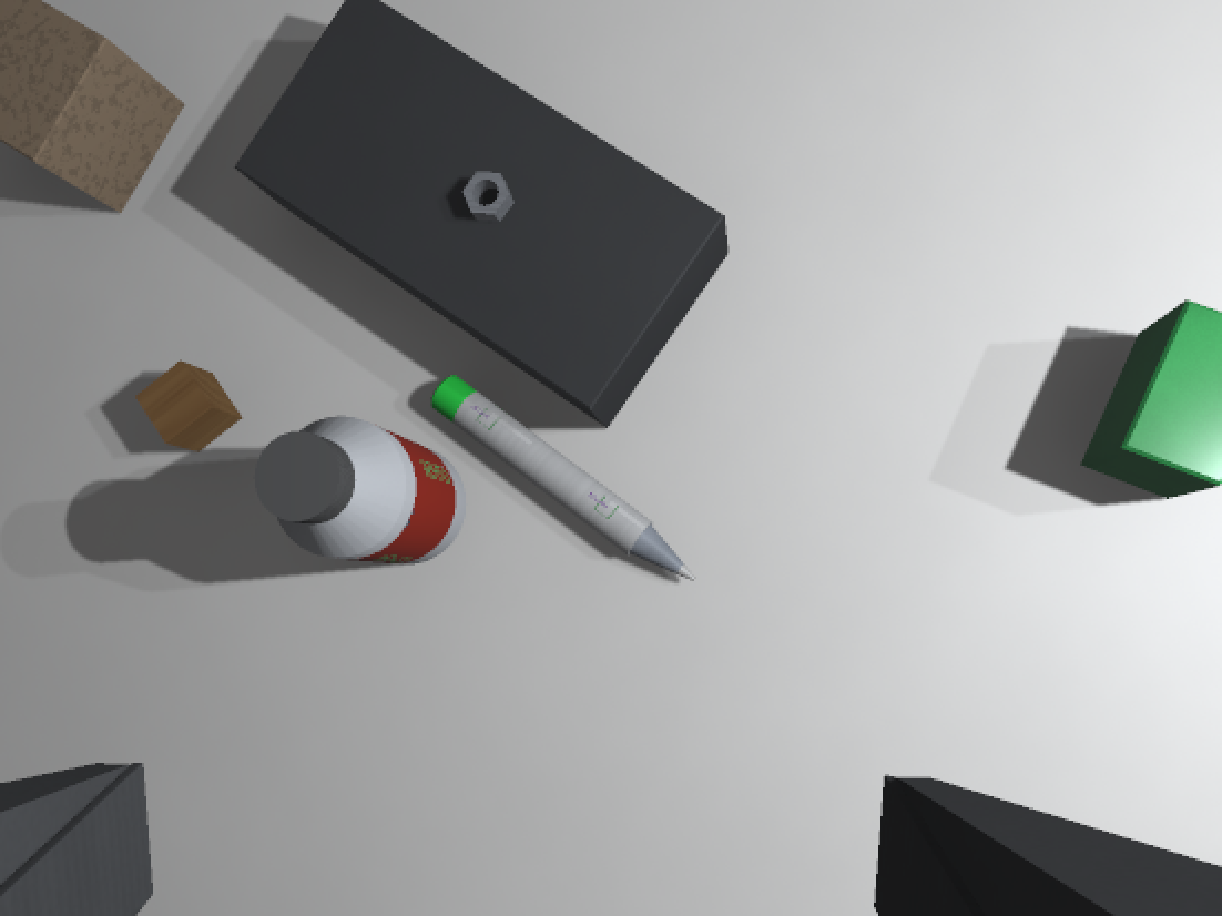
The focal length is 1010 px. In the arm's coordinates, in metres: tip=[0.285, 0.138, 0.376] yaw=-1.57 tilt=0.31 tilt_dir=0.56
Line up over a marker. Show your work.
Marker: at (555, 473)
Going straight down, the gripper lands at: (690, 669)
Gap right in the image ≈ -0.055 m
Gap up in the image ≈ 0.079 m
Image right, in the arm's axes = (cos(yaw), sin(yaw)) = (cos(-1.57), sin(-1.57)) = (0.001, -1.000)
Image up, in the arm's axes = (-sin(yaw), cos(yaw)) = (1.000, 0.001)
Move = gap right × image right + gap up × image up = -0.055 × (0.001, -1.000) + 0.079 × (1.000, 0.001) = (0.079, 0.055) m
Target = tip + move = (0.285, 0.138) + (0.079, 0.055) = (0.364, 0.193) m
Distance to move = √(0.079² + 0.055²) = 0.096 m
Already lined up (within 0.02 m)? 0.096 ≥ 0.02, so no
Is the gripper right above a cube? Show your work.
Cube: at (187, 406)
Going straight down, the gripper lands at: (690, 669)
Gap right in the image ≈ -0.213 m
Gap up in the image ≈ 0.107 m
Image right, in the arm's axes = (cos(yaw), sin(yaw)) = (cos(-1.57), sin(-1.57)) = (0.001, -1.000)
Image up, in the arm's axes = (-sin(yaw), cos(yaw)) = (1.000, 0.001)
Move = gap right × image right + gap up × image up = -0.213 × (0.001, -1.000) + 0.107 × (1.000, 0.001) = (0.107, 0.213) m
Target = tip + move = (0.285, 0.138) + (0.107, 0.213) = (0.392, 0.351) m
Distance to move = √(0.107² + 0.213²) = 0.238 m
Lined up (within 0.02 m)? 0.238 ≥ 0.02, so no
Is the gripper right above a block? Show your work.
Block: at (1183, 400)
Going straight down, the gripper lands at: (690, 669)
Gap right in the image ≈ 0.170 m
Gap up in the image ≈ 0.099 m
Image right, in the arm's axes = (cos(yaw), sin(yaw)) = (cos(-1.57), sin(-1.57)) = (0.001, -1.000)
Image up, in the arm's axes = (-sin(yaw), cos(yaw)) = (1.000, 0.001)
Move = gap right × image right + gap up × image up = 0.170 × (0.001, -1.000) + 0.099 × (1.000, 0.001) = (0.099, -0.170) m
Target = tip + move = (0.285, 0.138) + (0.099, -0.170) = (0.384, -0.032) m
Distance to move = √(0.099² + (-0.170)²) = 0.197 m
Lined up (within 0.02 m)? 0.197 ≥ 0.02, so no
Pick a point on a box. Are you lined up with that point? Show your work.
Box: at (522, 276)
Going straight down, the gripper lands at: (690, 669)
Gap right in the image ≈ -0.064 m
Gap up in the image ≈ 0.152 m
Image right, in the arm's axes = (cos(yaw), sin(yaw)) = (cos(-1.57), sin(-1.57)) = (0.001, -1.000)
Image up, in the arm's axes = (-sin(yaw), cos(yaw)) = (1.000, 0.001)
Move = gap right × image right + gap up × image up = -0.064 × (0.001, -1.000) + 0.152 × (1.000, 0.001) = (0.152, 0.064) m
Target = tip + move = (0.285, 0.138) + (0.152, 0.064) = (0.437, 0.202) m
Distance to move = √(0.152² + 0.064²) = 0.165 m
Lined up (within 0.02 m)? 0.165 ≥ 0.02, so no
